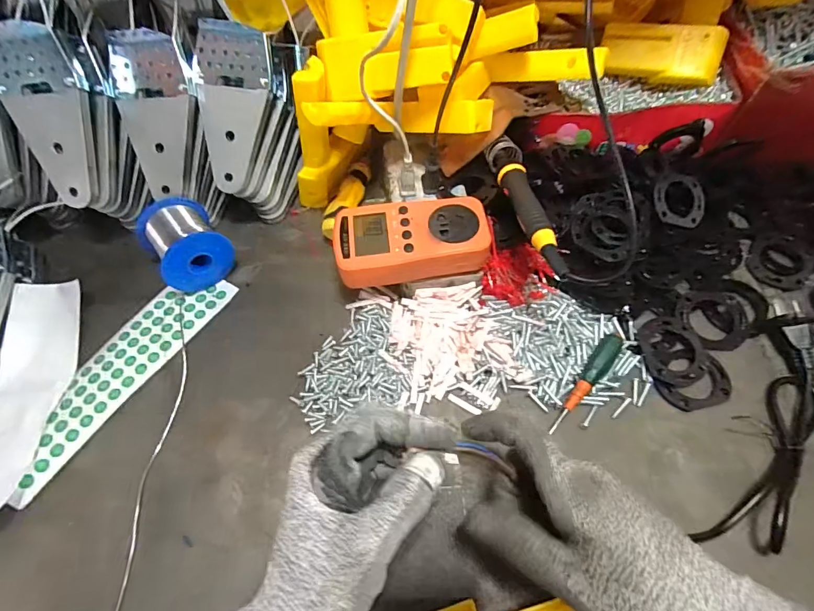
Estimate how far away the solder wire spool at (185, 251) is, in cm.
39.0
